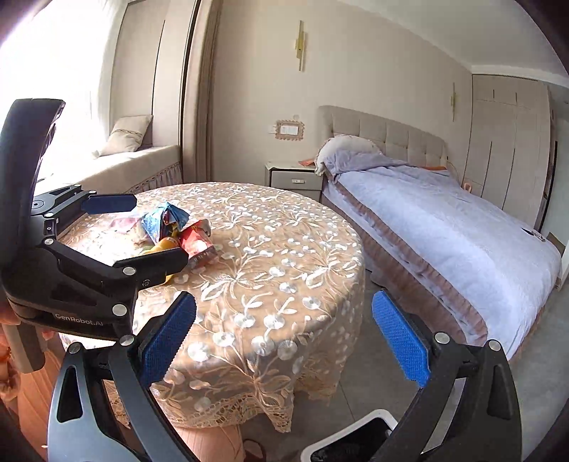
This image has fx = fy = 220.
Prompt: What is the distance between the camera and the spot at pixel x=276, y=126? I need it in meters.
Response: roughly 1.92 meters

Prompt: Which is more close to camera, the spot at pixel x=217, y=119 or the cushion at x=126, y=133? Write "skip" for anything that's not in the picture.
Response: the cushion at x=126, y=133

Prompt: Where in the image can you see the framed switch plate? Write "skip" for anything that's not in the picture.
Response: x=290, y=130

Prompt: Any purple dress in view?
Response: no

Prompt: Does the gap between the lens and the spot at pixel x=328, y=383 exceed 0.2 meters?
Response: yes

